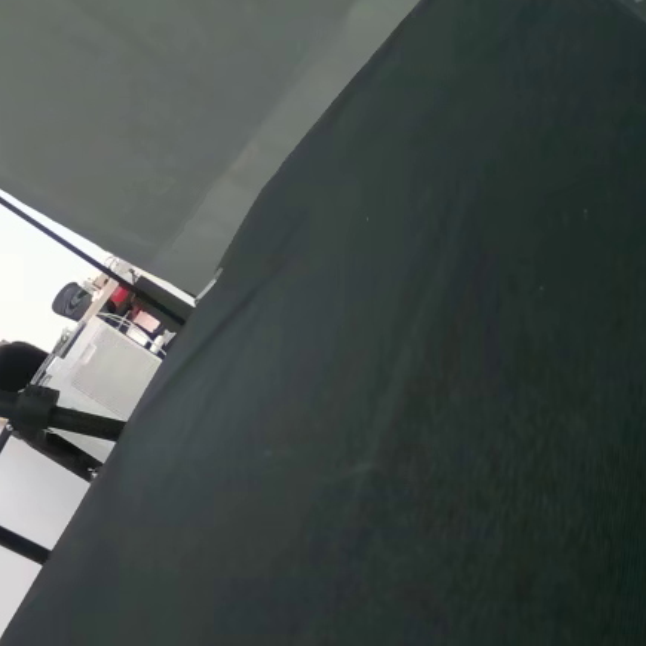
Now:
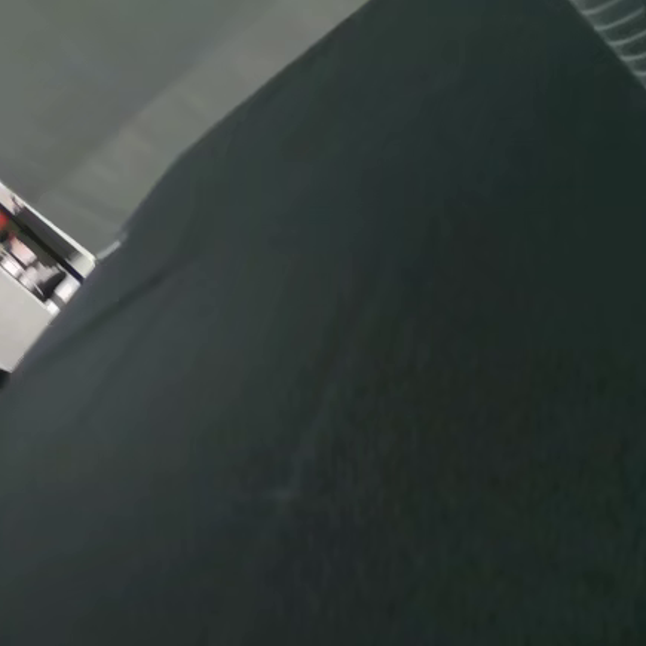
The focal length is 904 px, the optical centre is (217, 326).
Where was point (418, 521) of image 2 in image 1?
[492, 460]
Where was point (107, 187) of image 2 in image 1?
[213, 240]
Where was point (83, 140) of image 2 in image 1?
[183, 198]
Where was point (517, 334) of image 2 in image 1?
[582, 249]
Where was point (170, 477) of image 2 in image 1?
[261, 478]
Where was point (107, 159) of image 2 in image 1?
[209, 213]
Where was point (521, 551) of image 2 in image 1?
[598, 463]
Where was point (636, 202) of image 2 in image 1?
out of view
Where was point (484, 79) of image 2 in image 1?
[537, 22]
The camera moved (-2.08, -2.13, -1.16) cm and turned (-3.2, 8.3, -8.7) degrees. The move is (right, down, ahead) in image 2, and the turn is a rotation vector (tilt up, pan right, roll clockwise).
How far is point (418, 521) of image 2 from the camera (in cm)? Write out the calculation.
Same point in image 1: (492, 460)
Lens distortion: small
Without the rotation = (492, 460) rotated by (3.2, -8.3, 8.7) degrees = (334, 434)
Shift in y = 434 − 521 = -87 px
Pixels from centre = 434 − 326 = 108 px
Depth = (focal length × move down − pixels from centre × move ahead) ÷ shift = (904 × (-2.13) − 108 × (-1.16)) ÷ (-87) = (-1925.52 − (-125.28)) ÷ (-87) = -1800.24 ÷ (-87) = 20.7 cm
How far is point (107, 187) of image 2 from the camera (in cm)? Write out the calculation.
Same point in image 1: (213, 240)
Lens distortion: small
Without the rotation = (213, 240) rotated by (3.2, -8.3, 8.7) degrees = (98, 178)
Shift in x = 98 − 107 = -9 px, too small to triangulate
Estimated depth ≈ 236.4 cm
